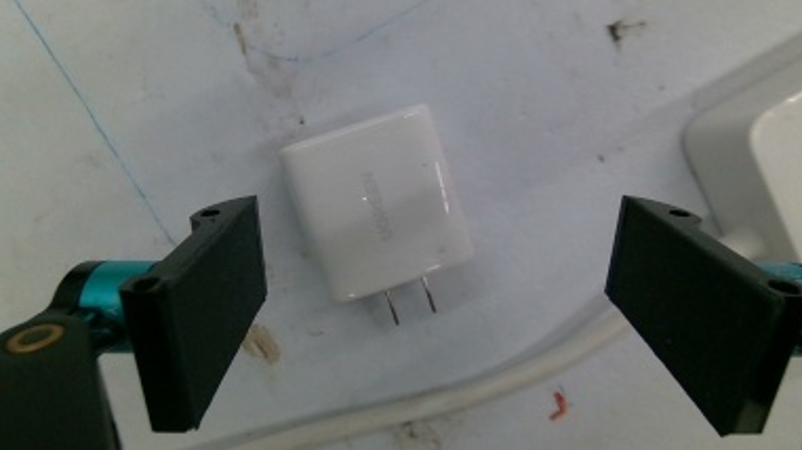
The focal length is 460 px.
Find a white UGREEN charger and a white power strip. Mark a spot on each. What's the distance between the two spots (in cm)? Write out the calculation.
White UGREEN charger: pixel (369, 181), depth ≈ 14.5 cm
White power strip: pixel (763, 141), depth ≈ 13.1 cm
Gap across the image ≈ 11.6 cm
Depth gap = 14.5 − 13.1 = 1.4 cm
Distance = √(gap across the image² + depth gap²) = √(11.6² + 1.4²) = 11.7 cm
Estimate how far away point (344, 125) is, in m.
0.16
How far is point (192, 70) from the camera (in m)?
0.15
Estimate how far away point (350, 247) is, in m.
0.15
